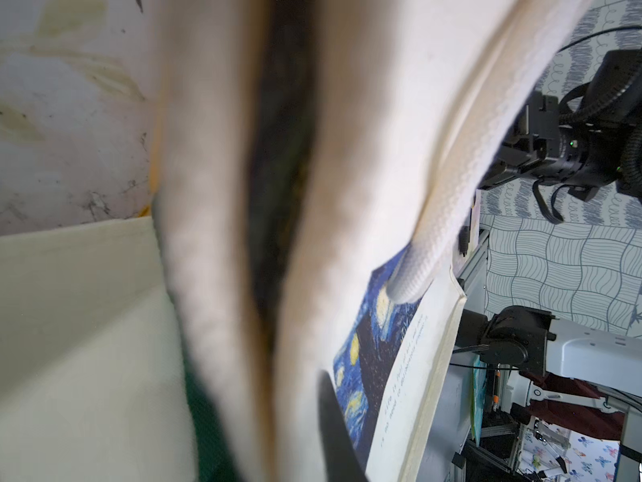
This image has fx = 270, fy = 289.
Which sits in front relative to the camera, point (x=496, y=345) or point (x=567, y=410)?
point (x=496, y=345)
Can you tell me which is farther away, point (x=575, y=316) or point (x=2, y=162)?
point (x=575, y=316)
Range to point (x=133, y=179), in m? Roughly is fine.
0.13m
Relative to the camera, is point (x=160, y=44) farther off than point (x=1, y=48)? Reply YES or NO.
YES
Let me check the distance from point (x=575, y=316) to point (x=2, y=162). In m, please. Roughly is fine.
0.91m
